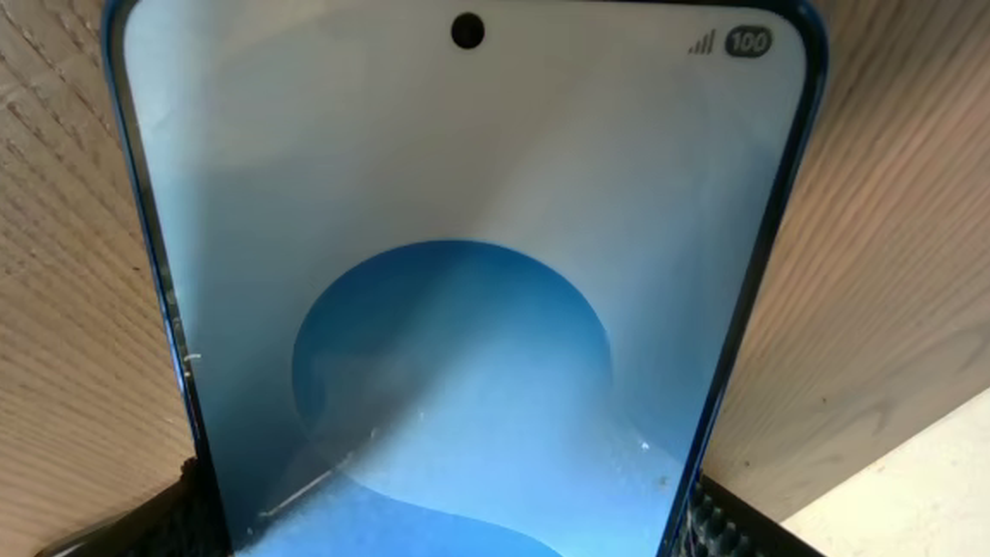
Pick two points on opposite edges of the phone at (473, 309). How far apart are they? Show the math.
True size ≈ 7.7 cm
Edges: (164, 309), (750, 309)
Apparent size = 750 − 164 = 586 px
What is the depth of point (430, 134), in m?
0.064
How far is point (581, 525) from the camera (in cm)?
8.9
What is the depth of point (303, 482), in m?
0.086
